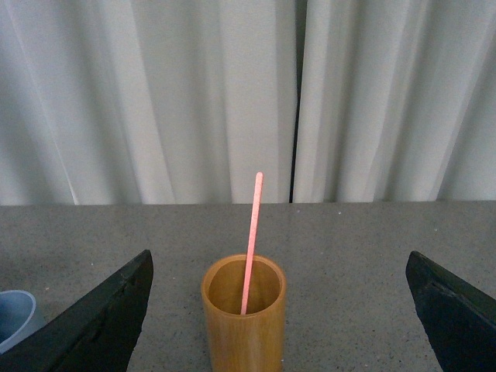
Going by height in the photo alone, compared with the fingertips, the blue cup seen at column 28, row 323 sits lower.
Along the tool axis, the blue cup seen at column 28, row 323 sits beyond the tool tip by 4 in.
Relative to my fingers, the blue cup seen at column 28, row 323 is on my left.
